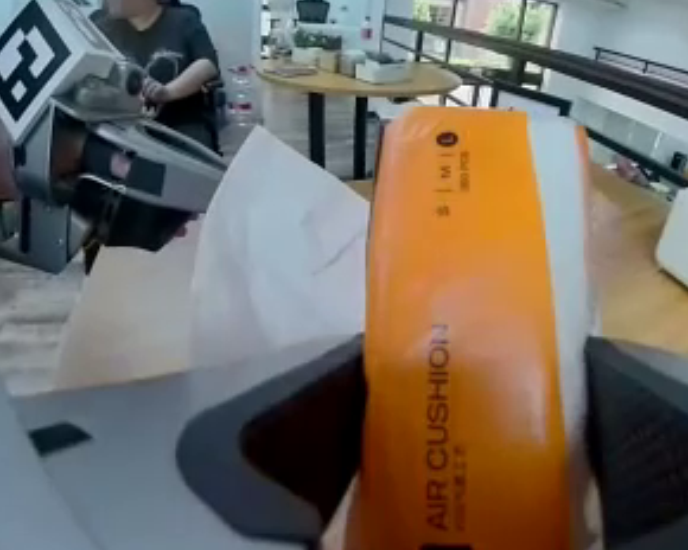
The vector from the tissue pack at (456, 363) to point (570, 39) has a length of 6.298 m.
Point (537, 420) appears at a camera distance of 0.074 m.
The 3D distance between point (179, 271) and point (513, 435) comes to 0.463 m.
The picture puts the tissue pack at (456, 363) at a depth of 0.080 m.
From where the picture was taken, point (513, 435) is about 0.075 m away.
The distance between the camera and point (570, 39) comes out to 3.971 m.
Judging by eye, point (262, 5) is 2.544 m from the camera.
